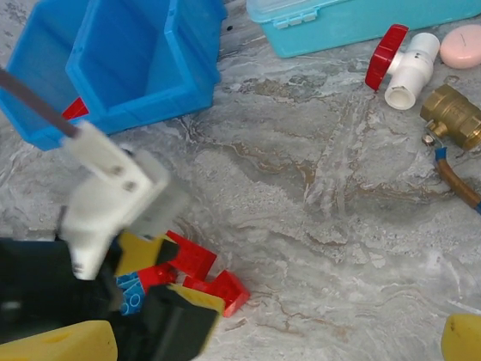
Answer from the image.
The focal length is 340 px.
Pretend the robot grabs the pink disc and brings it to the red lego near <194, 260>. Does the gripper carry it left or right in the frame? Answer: Left
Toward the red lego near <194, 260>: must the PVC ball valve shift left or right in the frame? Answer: Left
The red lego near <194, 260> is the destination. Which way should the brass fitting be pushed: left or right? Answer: Left
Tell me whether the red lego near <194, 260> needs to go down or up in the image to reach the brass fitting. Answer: Up
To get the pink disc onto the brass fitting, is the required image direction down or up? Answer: Down
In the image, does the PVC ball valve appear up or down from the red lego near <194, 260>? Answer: Up
